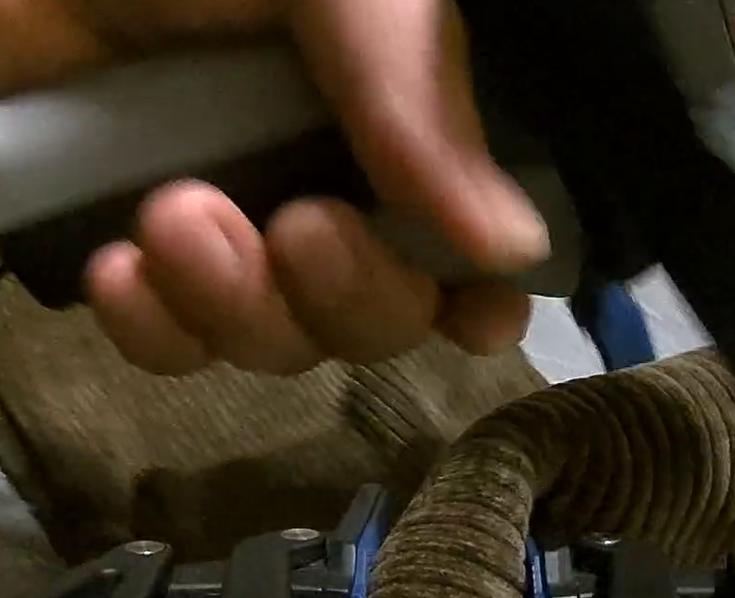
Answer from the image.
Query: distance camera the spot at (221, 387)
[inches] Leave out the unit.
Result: 13
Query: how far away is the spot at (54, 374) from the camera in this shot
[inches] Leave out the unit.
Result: 12
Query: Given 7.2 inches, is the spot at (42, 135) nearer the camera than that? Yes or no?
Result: yes
